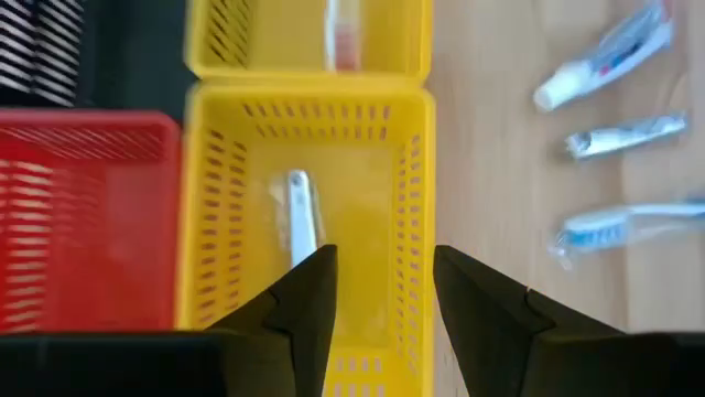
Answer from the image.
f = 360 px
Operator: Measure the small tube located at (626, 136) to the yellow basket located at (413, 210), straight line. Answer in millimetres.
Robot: 143 mm.
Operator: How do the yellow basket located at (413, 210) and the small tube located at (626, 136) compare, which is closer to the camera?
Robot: The yellow basket.
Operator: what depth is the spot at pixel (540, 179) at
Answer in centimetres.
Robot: 22.0 cm.
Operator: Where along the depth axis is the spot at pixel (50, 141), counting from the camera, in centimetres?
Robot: 18.7 cm.
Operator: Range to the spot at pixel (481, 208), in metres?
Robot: 0.218 m.
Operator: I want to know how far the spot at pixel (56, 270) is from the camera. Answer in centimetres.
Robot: 21.1 cm.
